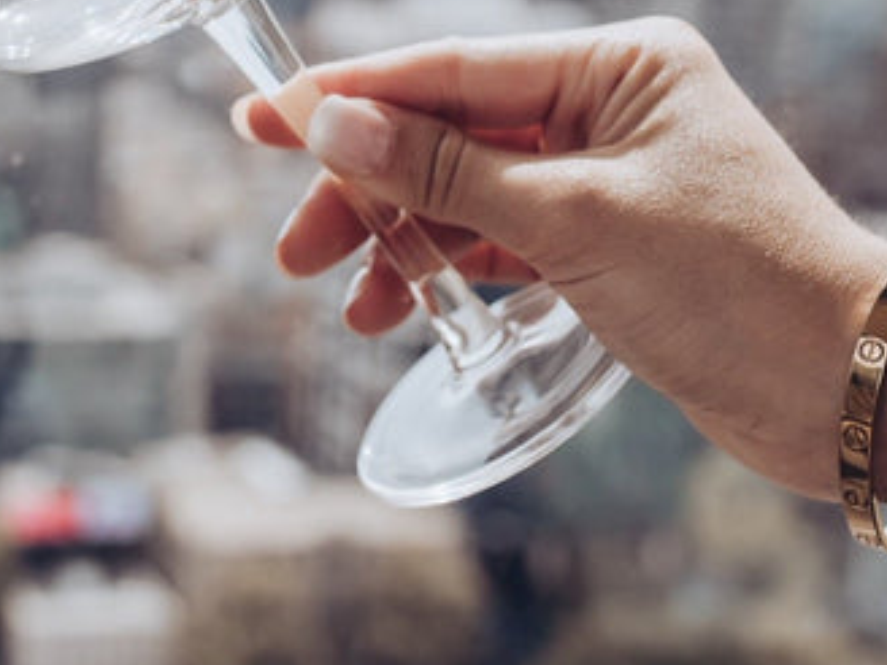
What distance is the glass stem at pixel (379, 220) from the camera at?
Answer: Around 0.468 metres.
